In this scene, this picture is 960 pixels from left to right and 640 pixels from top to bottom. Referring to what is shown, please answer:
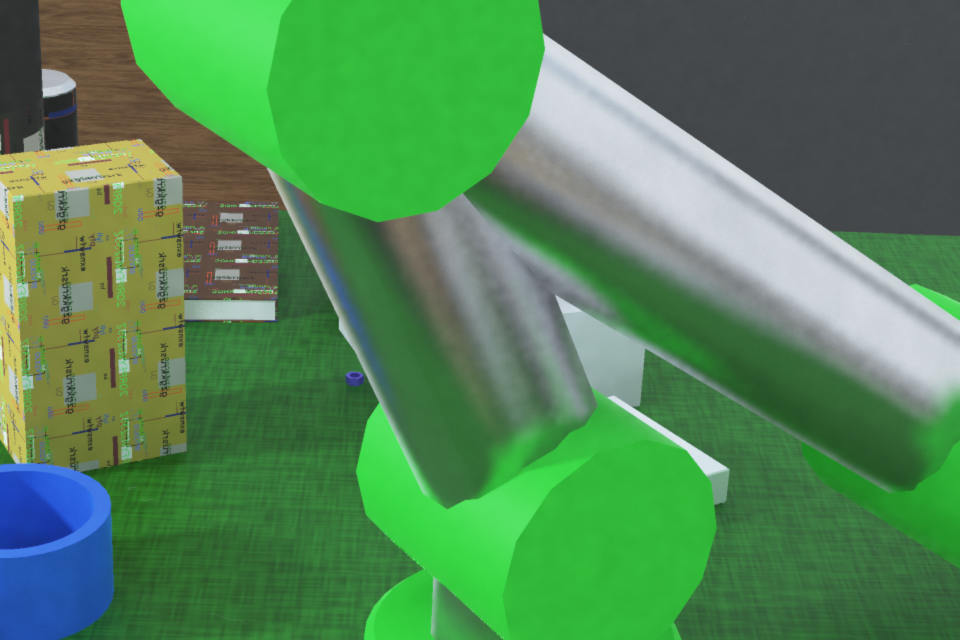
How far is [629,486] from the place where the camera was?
30.85 inches

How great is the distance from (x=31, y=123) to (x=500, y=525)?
50.3 cm

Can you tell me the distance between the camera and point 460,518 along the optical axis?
79.1cm

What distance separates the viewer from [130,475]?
105.2cm

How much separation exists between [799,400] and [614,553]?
101 millimetres

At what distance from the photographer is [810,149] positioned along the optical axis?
3.711 m

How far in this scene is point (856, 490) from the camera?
2.973ft

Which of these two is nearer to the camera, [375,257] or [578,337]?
[375,257]

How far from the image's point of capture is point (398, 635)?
0.858m

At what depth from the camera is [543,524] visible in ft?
2.509

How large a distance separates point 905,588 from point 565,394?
0.295 meters

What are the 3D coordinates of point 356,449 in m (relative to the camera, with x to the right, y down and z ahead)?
(-0.070, 0.073, 1.092)

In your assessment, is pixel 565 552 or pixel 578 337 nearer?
pixel 565 552

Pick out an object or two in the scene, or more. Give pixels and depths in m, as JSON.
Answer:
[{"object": "box", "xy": [91, 306], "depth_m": 1.017}]

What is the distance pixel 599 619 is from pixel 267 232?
60.7cm

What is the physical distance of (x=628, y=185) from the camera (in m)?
0.726

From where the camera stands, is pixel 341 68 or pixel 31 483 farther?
pixel 31 483

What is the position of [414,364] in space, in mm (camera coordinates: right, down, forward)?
(-25, 17, 741)
